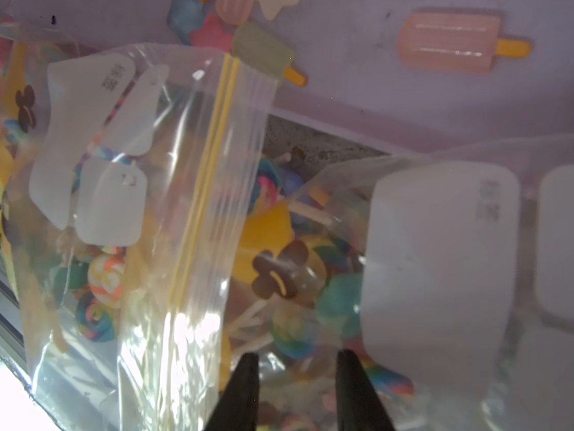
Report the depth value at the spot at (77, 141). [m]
0.105 meters
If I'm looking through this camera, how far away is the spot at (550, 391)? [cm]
7.2 centimeters
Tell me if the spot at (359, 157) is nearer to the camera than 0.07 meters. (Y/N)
N
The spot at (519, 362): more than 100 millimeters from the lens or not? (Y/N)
N
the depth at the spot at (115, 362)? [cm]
14.7 centimeters
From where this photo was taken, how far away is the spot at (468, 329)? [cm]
7.5 centimeters
